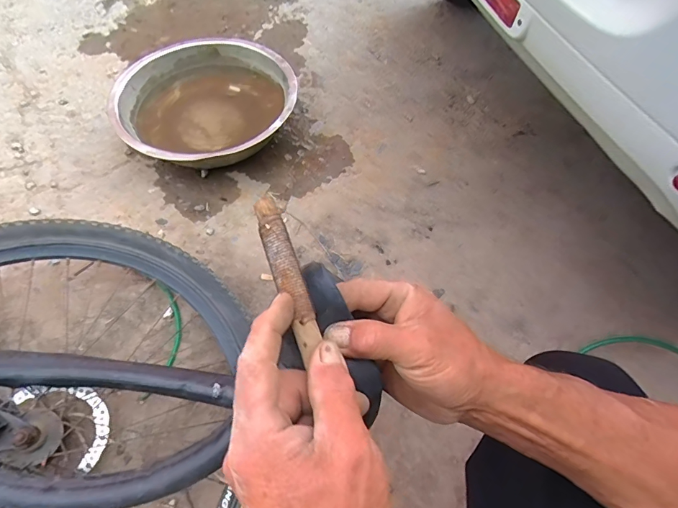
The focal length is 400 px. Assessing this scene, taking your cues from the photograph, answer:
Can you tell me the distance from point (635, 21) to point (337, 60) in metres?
0.716

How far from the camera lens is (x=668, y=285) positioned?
2.598 ft

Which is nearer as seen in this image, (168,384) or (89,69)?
(168,384)

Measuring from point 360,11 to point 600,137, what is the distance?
0.861 m

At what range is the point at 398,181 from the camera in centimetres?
88.4

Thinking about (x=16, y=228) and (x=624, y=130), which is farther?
(x=16, y=228)

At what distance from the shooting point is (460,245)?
2.698ft

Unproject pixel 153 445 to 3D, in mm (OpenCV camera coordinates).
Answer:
(-287, 296, 627)

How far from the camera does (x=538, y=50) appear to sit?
574 mm

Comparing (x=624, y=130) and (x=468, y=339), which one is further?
(x=624, y=130)

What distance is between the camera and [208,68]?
97.7cm

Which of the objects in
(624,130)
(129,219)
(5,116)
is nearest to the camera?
(624,130)

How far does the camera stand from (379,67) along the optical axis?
1.058 m

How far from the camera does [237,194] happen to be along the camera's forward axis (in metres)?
0.857

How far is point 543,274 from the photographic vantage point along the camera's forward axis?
792mm

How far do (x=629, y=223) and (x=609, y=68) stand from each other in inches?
18.87

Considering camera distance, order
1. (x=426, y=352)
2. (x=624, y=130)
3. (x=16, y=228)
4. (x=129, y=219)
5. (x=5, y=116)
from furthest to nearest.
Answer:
1. (x=5, y=116)
2. (x=129, y=219)
3. (x=16, y=228)
4. (x=624, y=130)
5. (x=426, y=352)

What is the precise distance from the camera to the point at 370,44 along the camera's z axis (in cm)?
109.4

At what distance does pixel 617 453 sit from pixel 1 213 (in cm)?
107.4

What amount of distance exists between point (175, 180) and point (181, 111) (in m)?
0.177

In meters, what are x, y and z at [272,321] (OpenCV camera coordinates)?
(-0.038, 0.038, 0.228)

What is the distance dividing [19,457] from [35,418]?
48 millimetres

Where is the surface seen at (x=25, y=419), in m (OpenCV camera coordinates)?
(-0.408, 0.216, 0.526)
